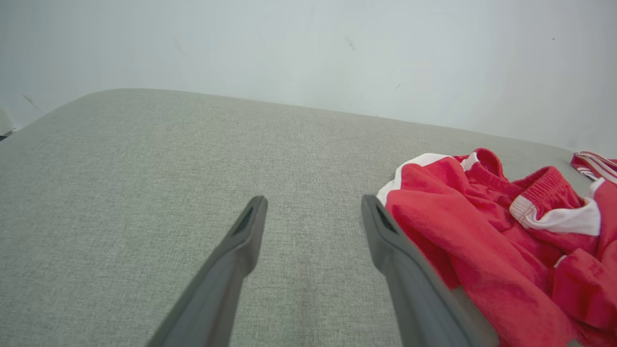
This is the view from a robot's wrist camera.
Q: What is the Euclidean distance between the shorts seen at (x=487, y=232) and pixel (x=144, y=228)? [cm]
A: ~25 cm
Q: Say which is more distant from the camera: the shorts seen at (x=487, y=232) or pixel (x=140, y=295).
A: the shorts seen at (x=487, y=232)
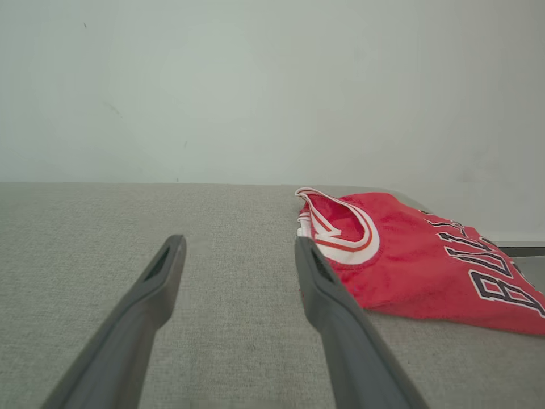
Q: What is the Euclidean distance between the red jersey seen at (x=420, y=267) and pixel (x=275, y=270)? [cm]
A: ~12 cm
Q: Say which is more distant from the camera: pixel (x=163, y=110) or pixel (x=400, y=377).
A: pixel (x=163, y=110)
